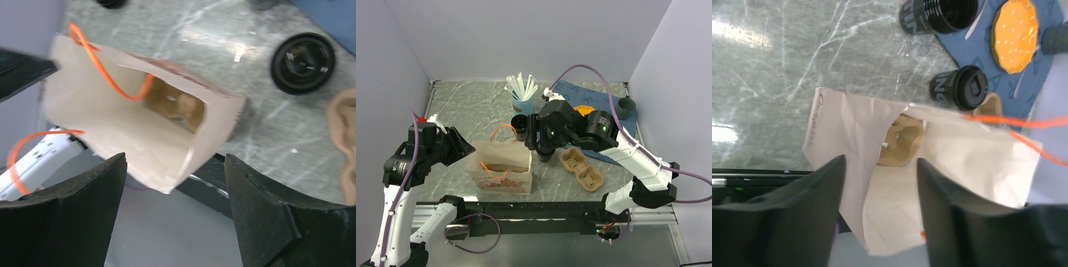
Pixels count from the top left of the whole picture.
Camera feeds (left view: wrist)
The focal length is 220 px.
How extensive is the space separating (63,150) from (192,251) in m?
0.39

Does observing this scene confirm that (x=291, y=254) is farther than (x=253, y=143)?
No

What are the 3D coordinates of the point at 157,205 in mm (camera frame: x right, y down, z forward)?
(-64, 192, 574)

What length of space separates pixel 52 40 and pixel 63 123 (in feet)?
1.47

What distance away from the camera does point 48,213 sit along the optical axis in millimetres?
66

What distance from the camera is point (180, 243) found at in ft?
1.84

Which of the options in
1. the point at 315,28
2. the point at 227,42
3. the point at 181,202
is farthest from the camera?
the point at 181,202

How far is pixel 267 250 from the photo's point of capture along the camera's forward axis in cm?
7.6

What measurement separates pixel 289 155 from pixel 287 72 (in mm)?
186

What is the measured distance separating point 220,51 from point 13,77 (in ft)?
1.18

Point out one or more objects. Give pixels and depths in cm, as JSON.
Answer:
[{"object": "cardboard cup holder", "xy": [175, 105], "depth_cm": 48.4}]

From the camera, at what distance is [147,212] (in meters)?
0.59

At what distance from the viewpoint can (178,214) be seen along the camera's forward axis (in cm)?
55.1

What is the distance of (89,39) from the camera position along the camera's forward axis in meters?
0.59

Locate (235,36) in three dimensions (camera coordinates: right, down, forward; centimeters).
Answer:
(10.9, -19.3, 43.8)

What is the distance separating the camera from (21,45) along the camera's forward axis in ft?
1.90

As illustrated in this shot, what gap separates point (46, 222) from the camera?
0.07 metres
